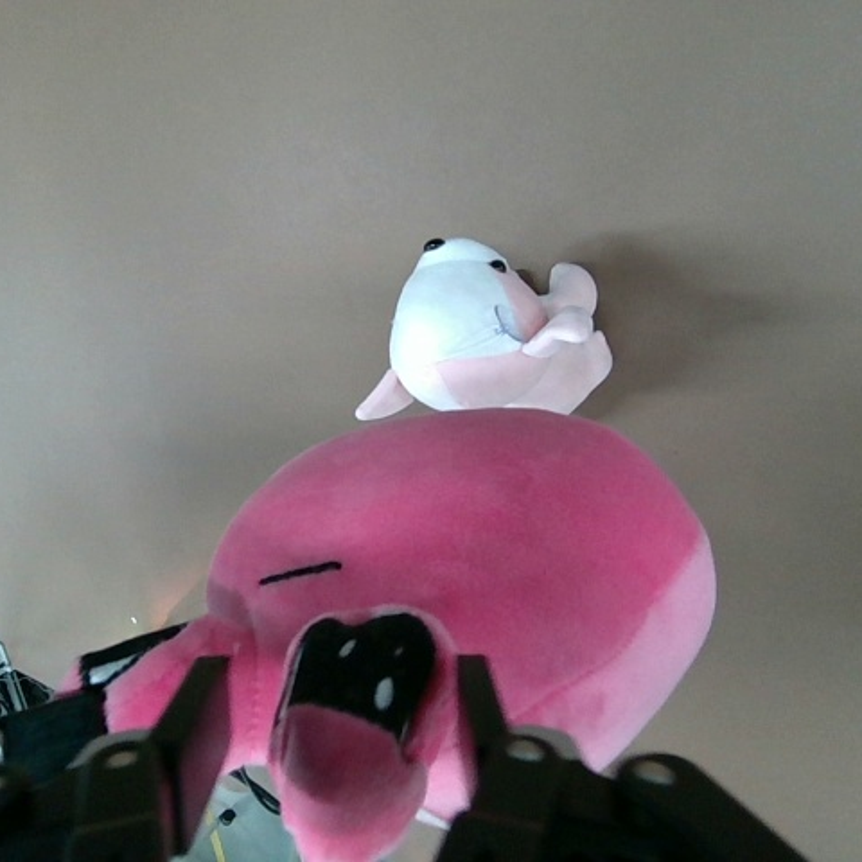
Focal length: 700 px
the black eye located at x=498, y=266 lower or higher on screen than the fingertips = higher
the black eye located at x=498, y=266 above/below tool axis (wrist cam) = up by 13.2 centimetres
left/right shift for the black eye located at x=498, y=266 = right by 8.4 centimetres
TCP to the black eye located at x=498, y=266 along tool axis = 28.5 centimetres
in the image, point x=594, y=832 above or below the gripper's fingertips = below
